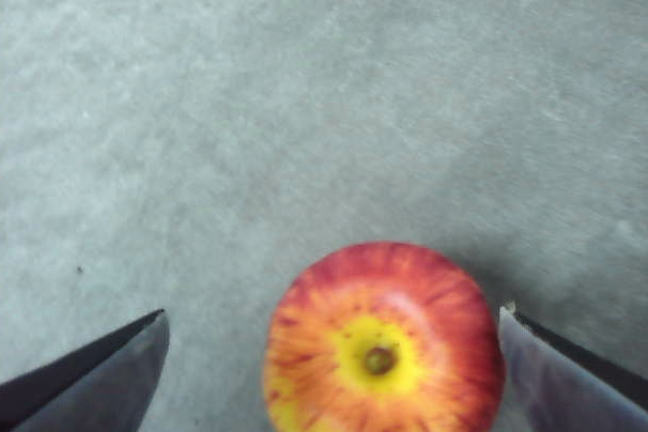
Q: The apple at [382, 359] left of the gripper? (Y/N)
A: N
